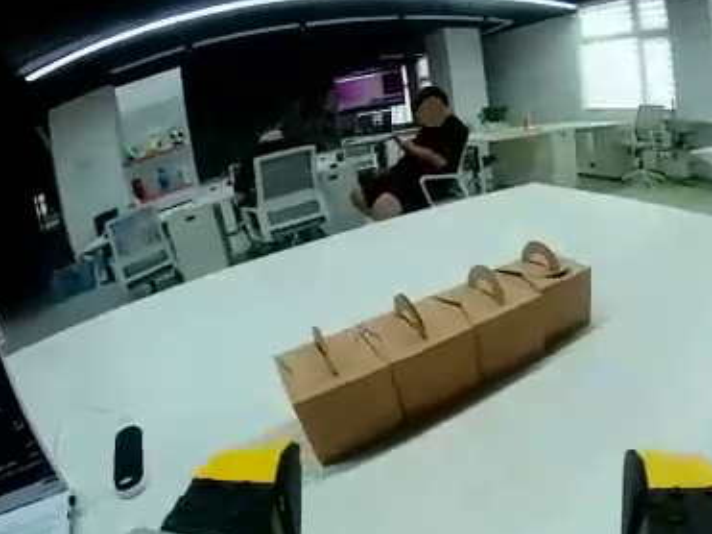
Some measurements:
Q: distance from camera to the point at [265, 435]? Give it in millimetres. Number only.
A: 432
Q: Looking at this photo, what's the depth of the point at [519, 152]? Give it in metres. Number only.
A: 4.292
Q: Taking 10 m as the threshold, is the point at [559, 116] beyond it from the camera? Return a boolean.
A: False
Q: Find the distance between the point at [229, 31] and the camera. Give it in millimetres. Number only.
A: 4339
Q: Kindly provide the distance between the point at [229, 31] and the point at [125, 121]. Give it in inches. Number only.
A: 73.3
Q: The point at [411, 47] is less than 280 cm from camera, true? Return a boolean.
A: False
